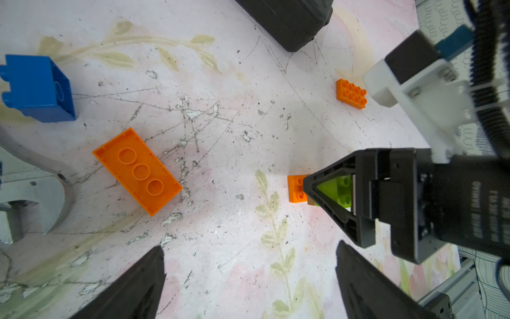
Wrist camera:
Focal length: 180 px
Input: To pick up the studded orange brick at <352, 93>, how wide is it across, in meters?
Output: 0.033
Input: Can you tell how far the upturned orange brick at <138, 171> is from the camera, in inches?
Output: 5.7
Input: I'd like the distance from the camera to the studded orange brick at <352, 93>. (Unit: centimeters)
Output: 29.7
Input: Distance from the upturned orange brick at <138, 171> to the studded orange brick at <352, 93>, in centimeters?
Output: 32.0
